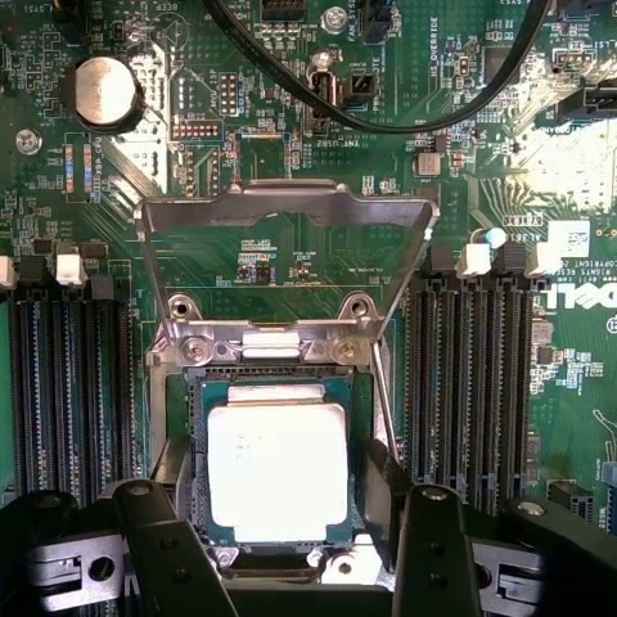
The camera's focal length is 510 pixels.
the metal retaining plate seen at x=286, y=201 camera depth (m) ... 0.097
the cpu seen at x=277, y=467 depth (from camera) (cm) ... 14.5
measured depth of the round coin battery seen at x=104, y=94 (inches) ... 5.9
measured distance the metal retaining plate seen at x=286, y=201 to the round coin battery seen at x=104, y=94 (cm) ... 8.5
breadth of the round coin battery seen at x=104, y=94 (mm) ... 24
